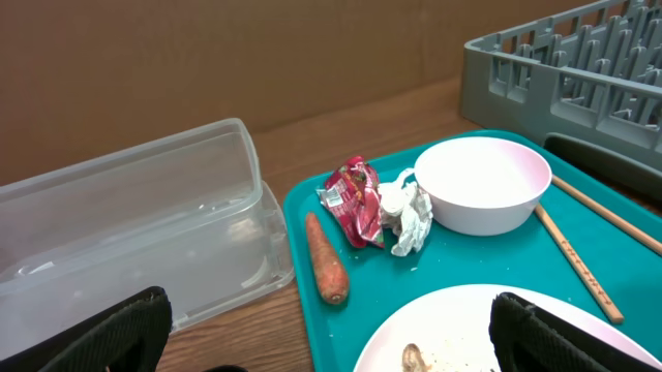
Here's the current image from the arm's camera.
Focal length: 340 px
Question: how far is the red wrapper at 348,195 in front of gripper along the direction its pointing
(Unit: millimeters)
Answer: Around 273 mm.

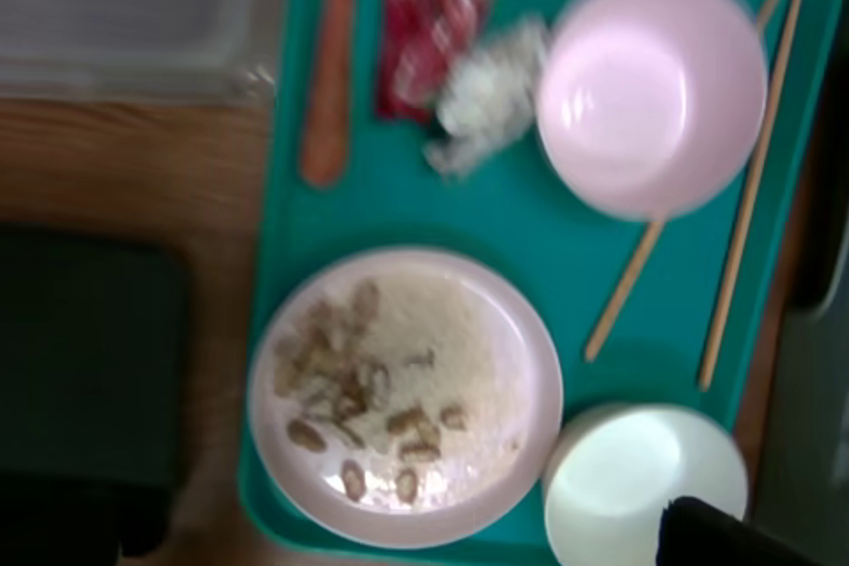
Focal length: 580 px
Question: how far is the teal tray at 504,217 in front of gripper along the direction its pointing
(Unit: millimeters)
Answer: Around 265 mm.

